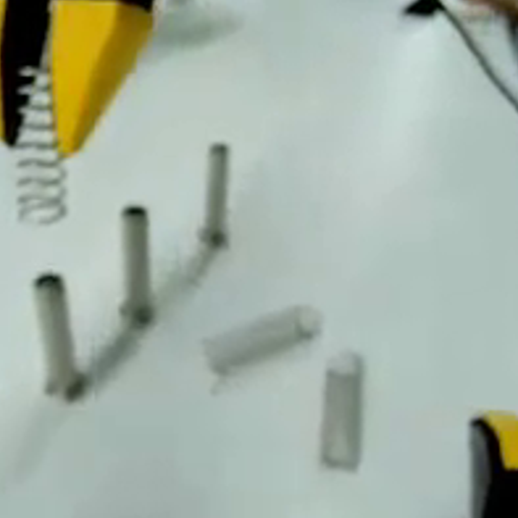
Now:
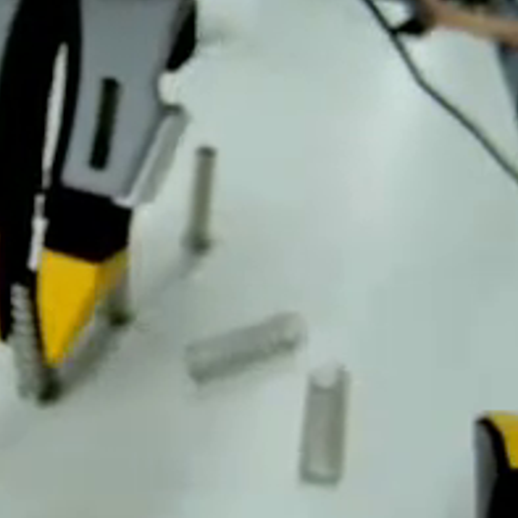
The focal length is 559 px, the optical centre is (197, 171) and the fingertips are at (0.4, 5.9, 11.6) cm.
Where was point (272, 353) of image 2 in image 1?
[289, 344]
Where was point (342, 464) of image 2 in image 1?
[360, 449]
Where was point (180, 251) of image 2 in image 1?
[197, 246]
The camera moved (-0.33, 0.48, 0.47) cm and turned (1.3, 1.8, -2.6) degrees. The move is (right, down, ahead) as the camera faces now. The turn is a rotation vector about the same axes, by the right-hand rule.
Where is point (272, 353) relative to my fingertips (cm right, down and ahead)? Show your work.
Same point in image 1: (289, 344)
Lens distortion: too large to triangulate
Depth by eye ≈ 23.6 cm
Right of the camera ≈ 3.3 cm
Down from the camera ≈ 8.1 cm
Offset = (right, down, depth) - fingertips = (3.3, 8.1, 23.6) - (0.4, 5.9, 11.6) = (2.9, 2.2, 12.0) cm
If I closed now, would that point be between the fingertips? no
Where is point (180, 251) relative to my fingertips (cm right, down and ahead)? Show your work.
Same point in image 1: (197, 246)
Lens distortion: small
With the camera's turn undone = (197, 246) rotated by (-1.3, -1.8, 2.6) degrees = (176, 259)
Shift in y = 259 - 251 = 8 px, too small to triangulate
Depth by eye ≈ 30.7 cm
Right of the camera = (x - centre x) * depth / focal length = (180 - 197) * 30.7 / 559 = -0.9 cm
Down from the camera = (y - centre y) * depth / focal length = (251 - 171) * 30.7 / 559 = 4.4 cm
Offset = (right, down, depth) - fingertips = (-0.9, 4.4, 30.7) - (0.4, 5.9, 11.6) = (-1.3, -1.5, 19.1) cm
If I closed now, would that point be between the fingertips? no
